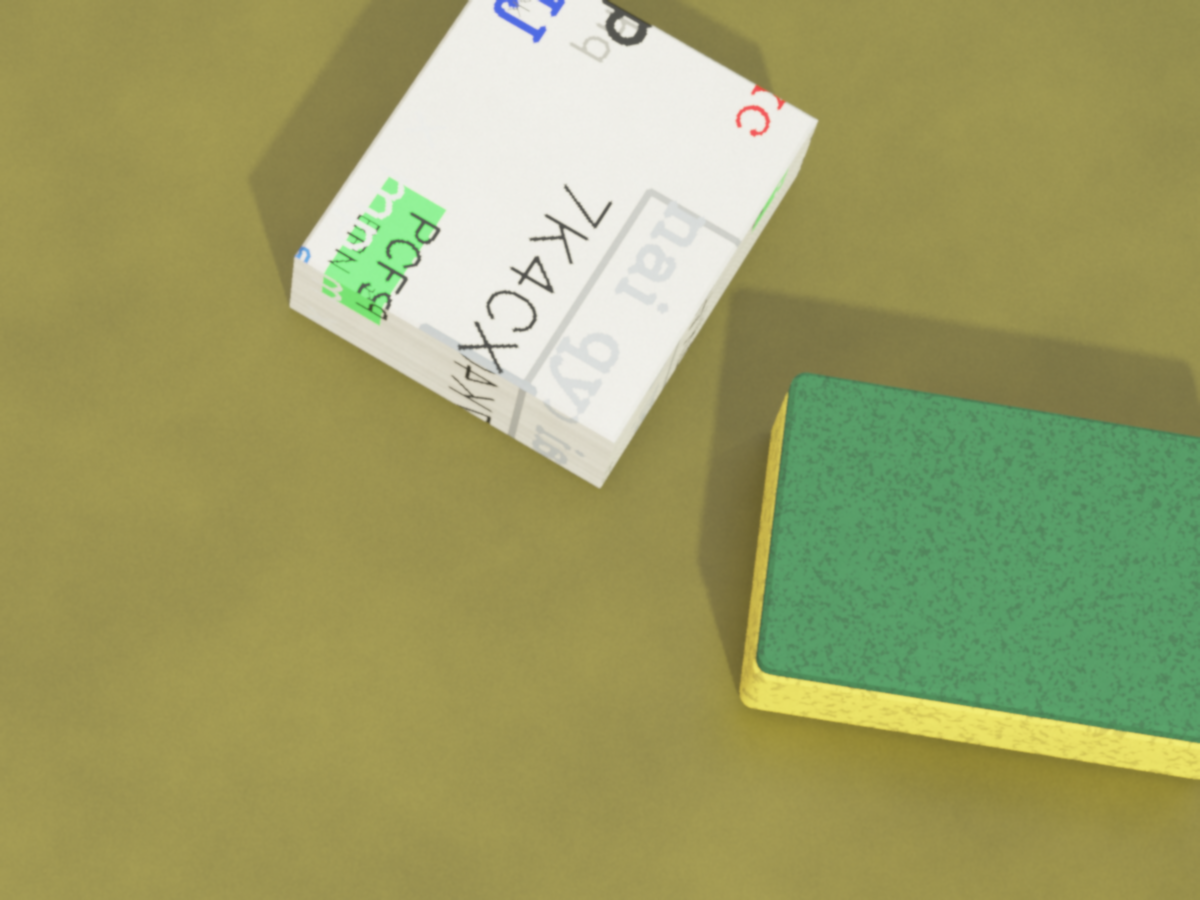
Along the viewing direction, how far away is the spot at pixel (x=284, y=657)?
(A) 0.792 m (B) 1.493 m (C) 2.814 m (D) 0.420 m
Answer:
(A)
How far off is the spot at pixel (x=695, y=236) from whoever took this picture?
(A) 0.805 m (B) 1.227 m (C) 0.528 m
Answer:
(A)
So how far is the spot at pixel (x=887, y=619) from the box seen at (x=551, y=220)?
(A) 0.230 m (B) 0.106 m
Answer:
(B)
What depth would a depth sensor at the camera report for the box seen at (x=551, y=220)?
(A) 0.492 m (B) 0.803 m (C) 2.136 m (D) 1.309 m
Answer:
(B)
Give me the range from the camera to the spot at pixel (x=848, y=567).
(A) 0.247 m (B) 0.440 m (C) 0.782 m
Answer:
(C)
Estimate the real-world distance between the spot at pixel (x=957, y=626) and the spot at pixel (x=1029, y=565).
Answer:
0.020 m
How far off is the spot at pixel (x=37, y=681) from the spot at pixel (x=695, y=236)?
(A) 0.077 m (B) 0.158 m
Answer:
(B)
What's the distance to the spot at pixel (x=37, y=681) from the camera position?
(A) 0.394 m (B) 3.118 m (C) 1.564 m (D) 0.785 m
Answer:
(D)
